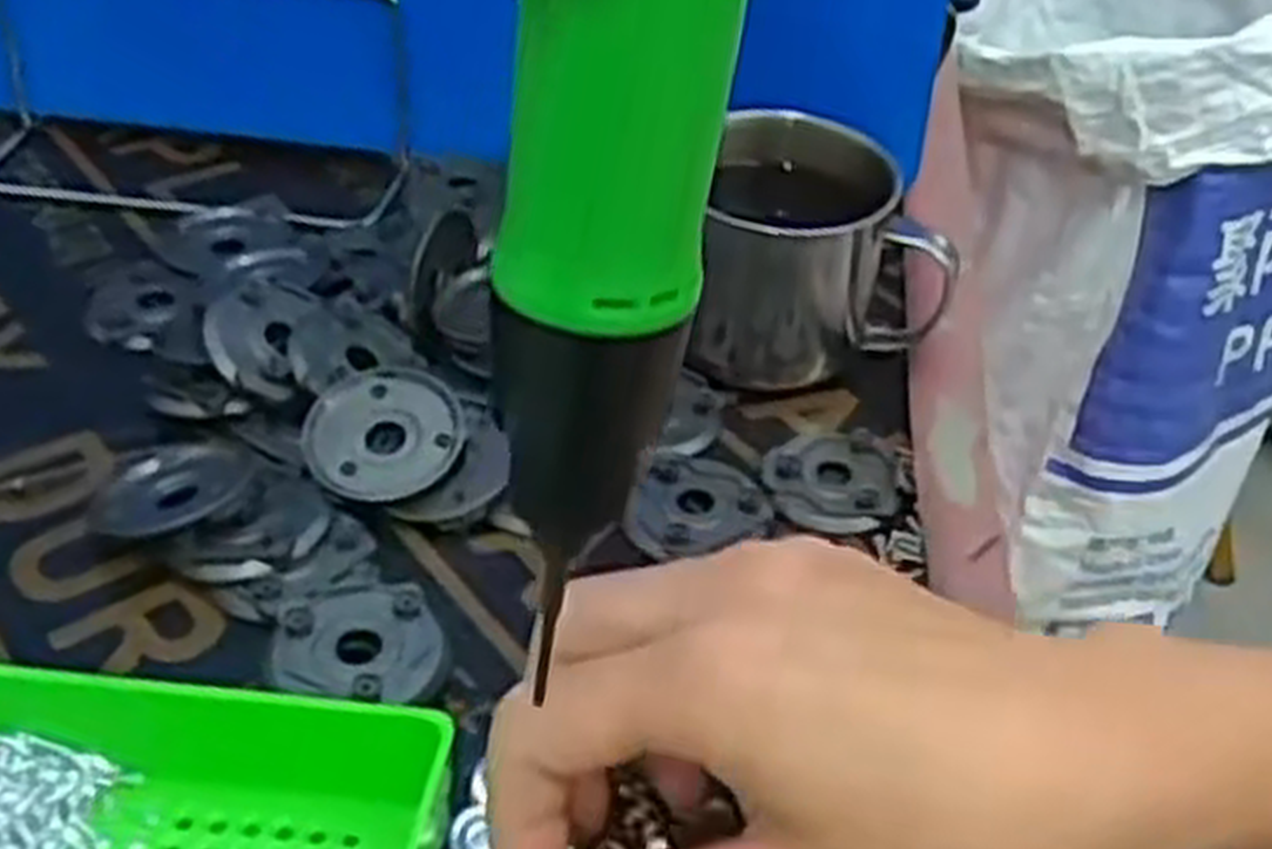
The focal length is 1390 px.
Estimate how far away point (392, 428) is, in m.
0.394
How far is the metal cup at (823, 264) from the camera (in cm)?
45.8
